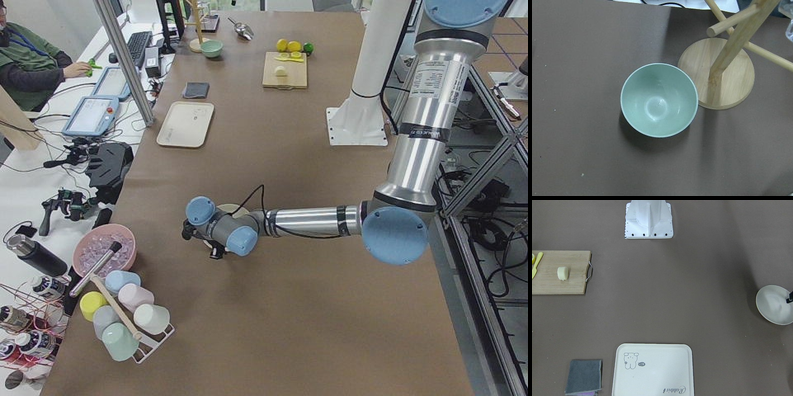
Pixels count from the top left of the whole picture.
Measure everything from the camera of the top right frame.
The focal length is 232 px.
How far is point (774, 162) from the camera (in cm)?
41.6
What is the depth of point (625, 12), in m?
0.53
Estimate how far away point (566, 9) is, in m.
0.54
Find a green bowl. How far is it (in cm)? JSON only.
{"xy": [658, 100], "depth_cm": 45.2}
